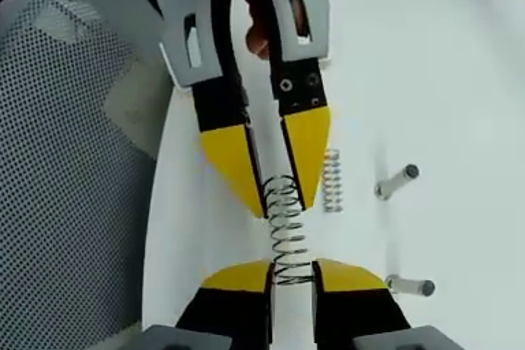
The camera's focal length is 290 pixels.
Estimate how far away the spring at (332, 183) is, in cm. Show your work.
Real size ≈ 5.5 cm
Edge pixels: (332, 149), (332, 212)
Apparent size = 212 - 149 = 63 px
Depth = focal length · real size / apparent size = 290 · 5.5 / 63 = 25.3 cm
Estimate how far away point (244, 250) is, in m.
0.214
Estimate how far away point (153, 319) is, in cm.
18.3
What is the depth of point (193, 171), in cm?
23.9
